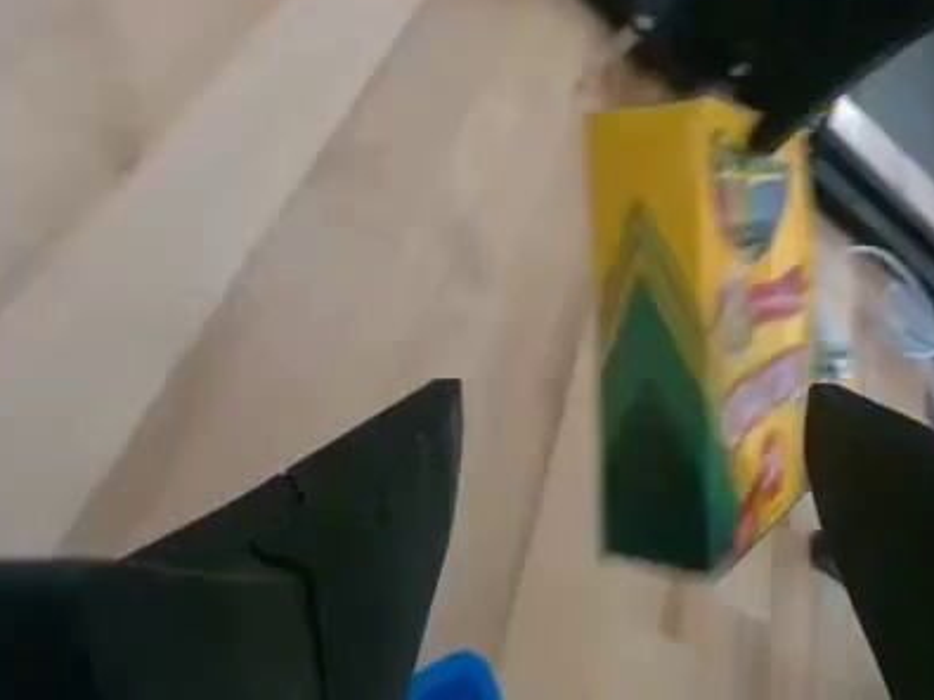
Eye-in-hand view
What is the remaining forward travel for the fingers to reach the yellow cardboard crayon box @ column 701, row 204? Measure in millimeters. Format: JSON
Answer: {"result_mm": 52}
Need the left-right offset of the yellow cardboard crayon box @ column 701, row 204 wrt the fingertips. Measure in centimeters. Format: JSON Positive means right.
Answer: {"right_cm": 1.4}
